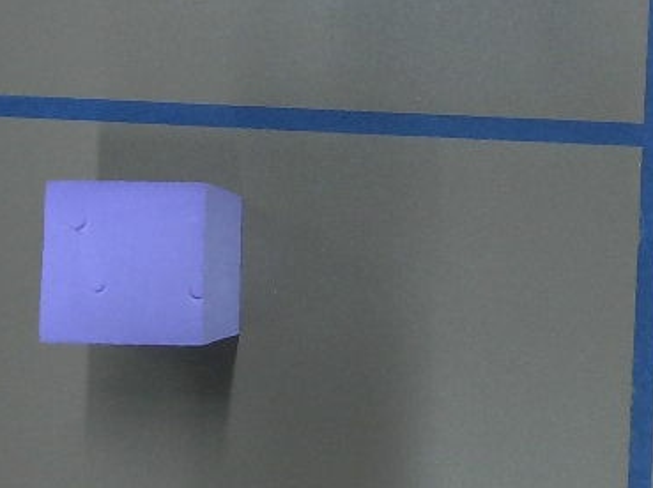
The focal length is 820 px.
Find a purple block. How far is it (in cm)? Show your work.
Position in the image: (140, 267)
Endpoints: (139, 344), (142, 183)
Size in pixels = √((142 − 139)² + (344 − 183)²) = 161 px
True size ≈ 5.9 cm
Distance = focal length × true size ÷ size in pixels = 820 × 5.9 ÷ 161 = 30.0 cm
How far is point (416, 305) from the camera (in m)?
0.356
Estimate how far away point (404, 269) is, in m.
0.358
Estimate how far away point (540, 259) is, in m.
0.355
